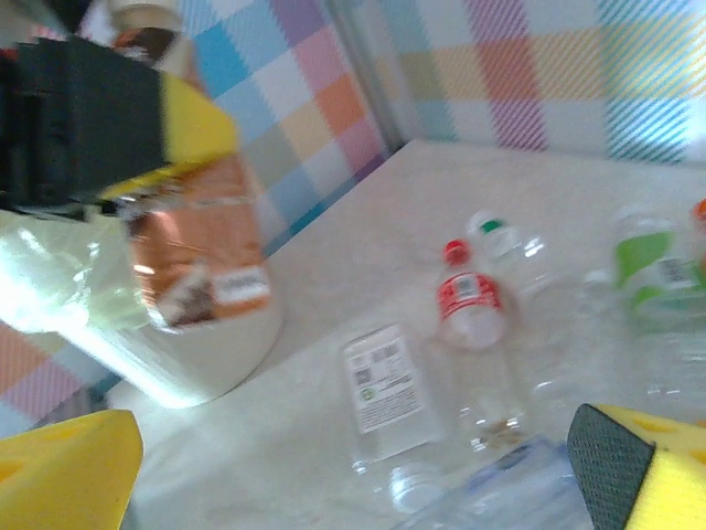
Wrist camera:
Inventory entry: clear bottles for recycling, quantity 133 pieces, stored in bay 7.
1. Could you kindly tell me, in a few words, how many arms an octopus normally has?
Eight arms.
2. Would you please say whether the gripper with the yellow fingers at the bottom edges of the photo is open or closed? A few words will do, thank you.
It is open.
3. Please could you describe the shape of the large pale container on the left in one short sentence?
It is rounded, like a tapered cylinder.
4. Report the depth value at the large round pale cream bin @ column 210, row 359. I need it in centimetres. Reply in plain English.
Looking through the camera, the large round pale cream bin @ column 210, row 359 is about 50.0 centimeters away.
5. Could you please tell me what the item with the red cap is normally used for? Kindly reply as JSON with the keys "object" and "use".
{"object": "plastic bottle", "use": "holding drinks"}
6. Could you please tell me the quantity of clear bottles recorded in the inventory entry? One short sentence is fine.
The recorded quantity is 133 pieces.
